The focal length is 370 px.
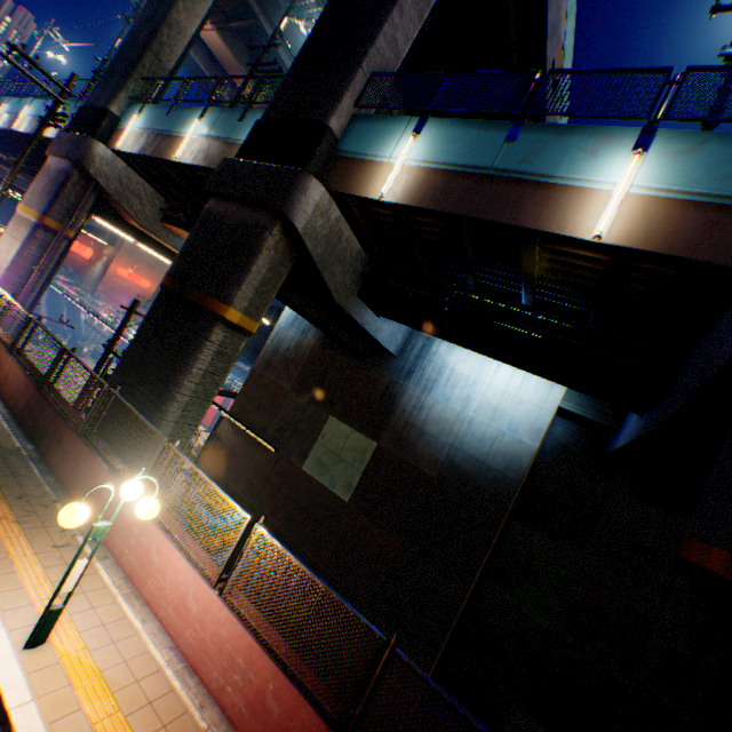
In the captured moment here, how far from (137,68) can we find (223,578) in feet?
74.7

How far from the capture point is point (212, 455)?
20906mm

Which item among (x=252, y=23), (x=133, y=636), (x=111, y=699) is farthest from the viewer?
(x=252, y=23)

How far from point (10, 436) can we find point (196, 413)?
12.9 feet

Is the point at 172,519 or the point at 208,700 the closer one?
the point at 208,700

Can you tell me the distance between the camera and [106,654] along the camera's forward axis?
4.93 meters

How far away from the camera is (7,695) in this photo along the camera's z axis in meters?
3.99

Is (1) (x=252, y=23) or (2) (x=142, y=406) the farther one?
(1) (x=252, y=23)

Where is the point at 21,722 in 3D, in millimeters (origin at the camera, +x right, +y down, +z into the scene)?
(-3618, 3738, 3840)

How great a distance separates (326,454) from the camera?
17.9 meters

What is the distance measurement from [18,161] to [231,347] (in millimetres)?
10862

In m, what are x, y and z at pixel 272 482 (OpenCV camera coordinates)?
(-4.77, 5.94, 18.73)

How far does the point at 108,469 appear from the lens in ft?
24.0

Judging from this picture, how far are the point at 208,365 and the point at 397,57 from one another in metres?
11.0

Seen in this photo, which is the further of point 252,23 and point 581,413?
point 252,23

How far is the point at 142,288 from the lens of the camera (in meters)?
50.7

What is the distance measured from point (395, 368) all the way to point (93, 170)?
662 inches

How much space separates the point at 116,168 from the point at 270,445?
1523 cm

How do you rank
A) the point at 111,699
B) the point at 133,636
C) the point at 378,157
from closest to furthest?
the point at 111,699 < the point at 133,636 < the point at 378,157

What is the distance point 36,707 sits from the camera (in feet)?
13.2

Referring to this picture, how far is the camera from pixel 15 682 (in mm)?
4141

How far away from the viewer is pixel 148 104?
16891 mm

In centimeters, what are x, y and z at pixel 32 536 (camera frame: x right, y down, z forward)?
(-560, 287, 615)
